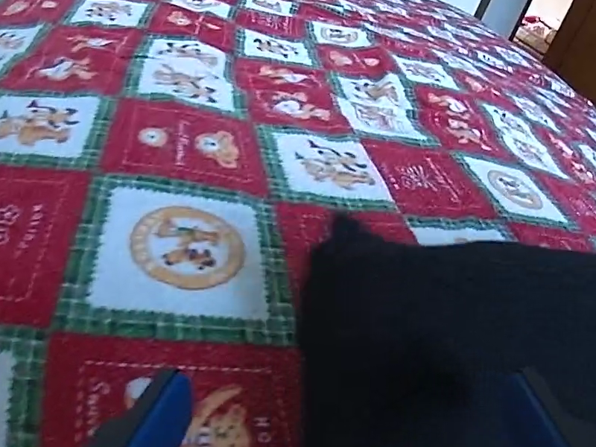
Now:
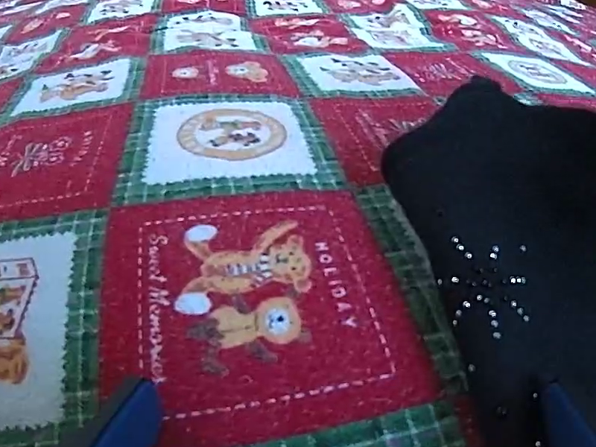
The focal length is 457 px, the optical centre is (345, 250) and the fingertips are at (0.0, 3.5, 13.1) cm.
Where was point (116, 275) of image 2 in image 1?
[55, 421]
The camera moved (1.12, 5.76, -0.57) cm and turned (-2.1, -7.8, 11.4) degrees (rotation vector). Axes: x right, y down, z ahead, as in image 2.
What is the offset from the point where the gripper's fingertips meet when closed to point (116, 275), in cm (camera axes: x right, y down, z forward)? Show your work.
In image 1: (55, 421)
Lens distortion: too large to triangulate
Depth: about 13.6 cm
Right of the camera: about -7.5 cm
Down from the camera: about 0.8 cm
From the fingertips = (right, down, depth) - fingertips = (-7.5, 0.8, 13.6) - (0.0, 3.5, 13.1) = (-7.5, -2.7, 0.5) cm
Between the fingers? no
